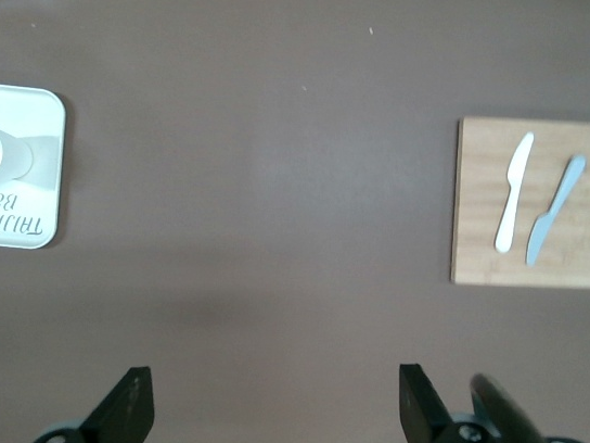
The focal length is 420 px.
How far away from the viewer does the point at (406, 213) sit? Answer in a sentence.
Looking through the camera, the point at (406, 213) is about 60.6 centimetres away.
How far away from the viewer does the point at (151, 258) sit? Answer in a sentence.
Looking through the camera, the point at (151, 258) is about 59.9 centimetres away.
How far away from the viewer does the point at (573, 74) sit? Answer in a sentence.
Looking through the camera, the point at (573, 74) is about 60.4 centimetres away.
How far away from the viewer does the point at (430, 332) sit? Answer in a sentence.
Looking through the camera, the point at (430, 332) is about 61.3 centimetres away.
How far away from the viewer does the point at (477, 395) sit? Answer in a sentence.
Looking through the camera, the point at (477, 395) is about 11.3 centimetres away.
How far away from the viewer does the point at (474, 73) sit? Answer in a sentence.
Looking through the camera, the point at (474, 73) is about 60.0 centimetres away.
